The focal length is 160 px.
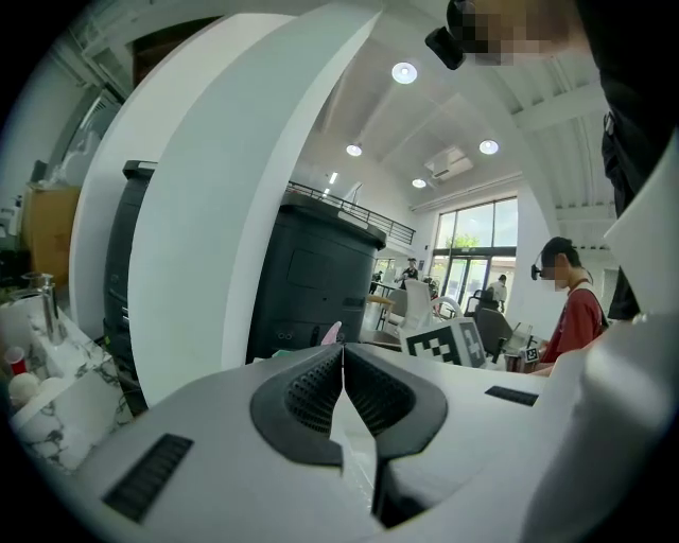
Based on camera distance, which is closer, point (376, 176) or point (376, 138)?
point (376, 138)

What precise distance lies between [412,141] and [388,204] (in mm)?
2528

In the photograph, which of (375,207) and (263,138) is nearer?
(263,138)

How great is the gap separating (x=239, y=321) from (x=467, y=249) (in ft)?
21.310

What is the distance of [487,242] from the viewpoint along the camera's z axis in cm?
408.6

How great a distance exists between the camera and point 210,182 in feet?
0.603

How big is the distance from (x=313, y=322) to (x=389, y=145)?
6.238m

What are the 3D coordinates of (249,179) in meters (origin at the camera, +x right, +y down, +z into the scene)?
(-0.135, -0.134, 0.203)

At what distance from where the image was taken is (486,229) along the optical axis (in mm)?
4130

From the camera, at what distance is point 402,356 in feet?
0.270

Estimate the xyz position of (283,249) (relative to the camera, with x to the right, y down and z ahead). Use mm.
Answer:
(-187, -65, 512)

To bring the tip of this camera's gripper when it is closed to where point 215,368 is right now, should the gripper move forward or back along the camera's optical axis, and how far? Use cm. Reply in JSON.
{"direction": "forward", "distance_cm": 10.0}

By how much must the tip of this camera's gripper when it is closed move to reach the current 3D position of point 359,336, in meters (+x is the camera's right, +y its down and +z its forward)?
(0.085, 0.282, 0.647)

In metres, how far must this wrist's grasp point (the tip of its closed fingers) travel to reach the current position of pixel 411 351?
0.090

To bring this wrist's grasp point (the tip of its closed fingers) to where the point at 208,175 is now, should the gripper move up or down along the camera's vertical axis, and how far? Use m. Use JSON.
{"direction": "up", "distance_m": 0.196}

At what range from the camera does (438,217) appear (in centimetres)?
588.3

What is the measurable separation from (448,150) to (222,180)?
6125 millimetres

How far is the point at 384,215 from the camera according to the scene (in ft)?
20.501

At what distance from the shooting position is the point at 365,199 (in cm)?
591.8

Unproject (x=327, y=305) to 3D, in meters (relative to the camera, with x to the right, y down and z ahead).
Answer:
(-0.050, 0.141, 0.603)

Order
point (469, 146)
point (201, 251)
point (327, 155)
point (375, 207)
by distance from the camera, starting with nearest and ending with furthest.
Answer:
point (201, 251), point (469, 146), point (327, 155), point (375, 207)

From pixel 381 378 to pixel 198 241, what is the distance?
27.4cm

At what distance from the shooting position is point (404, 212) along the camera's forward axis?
6412 mm

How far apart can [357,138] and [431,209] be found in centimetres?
407.9

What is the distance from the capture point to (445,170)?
4017 mm

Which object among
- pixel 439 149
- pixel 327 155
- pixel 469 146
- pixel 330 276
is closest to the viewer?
pixel 330 276

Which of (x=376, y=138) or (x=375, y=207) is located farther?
(x=375, y=207)
